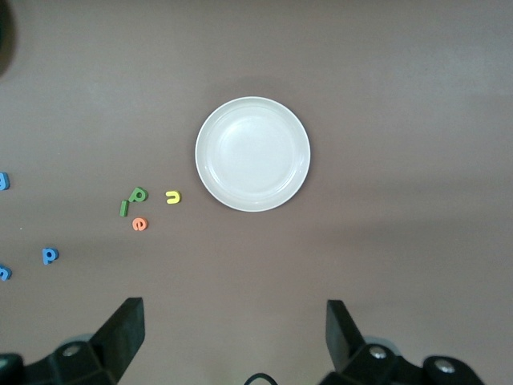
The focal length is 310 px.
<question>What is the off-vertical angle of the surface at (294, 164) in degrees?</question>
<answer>63</answer>
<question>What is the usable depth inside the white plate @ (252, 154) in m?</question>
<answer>0.020</answer>
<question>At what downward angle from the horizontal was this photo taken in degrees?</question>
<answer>78</answer>
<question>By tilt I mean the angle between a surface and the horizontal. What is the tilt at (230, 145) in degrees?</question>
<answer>1</answer>
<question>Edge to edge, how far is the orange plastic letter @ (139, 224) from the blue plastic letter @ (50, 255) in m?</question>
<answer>0.165</answer>
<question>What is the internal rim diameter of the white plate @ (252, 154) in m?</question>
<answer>0.187</answer>
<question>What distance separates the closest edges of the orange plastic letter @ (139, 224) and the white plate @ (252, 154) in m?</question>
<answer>0.137</answer>
